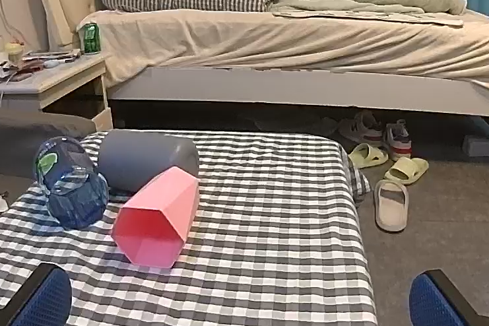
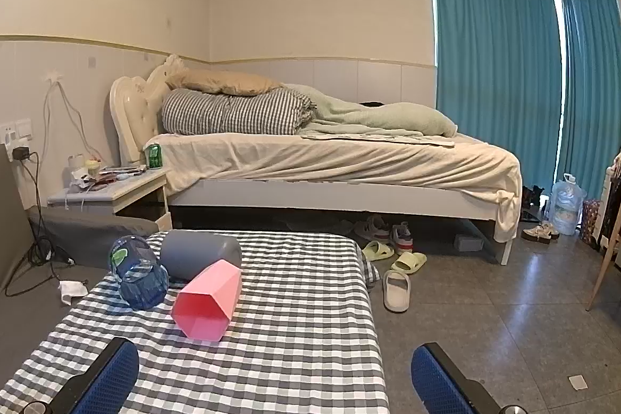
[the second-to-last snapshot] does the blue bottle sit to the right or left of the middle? left
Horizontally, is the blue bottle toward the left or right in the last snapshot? left
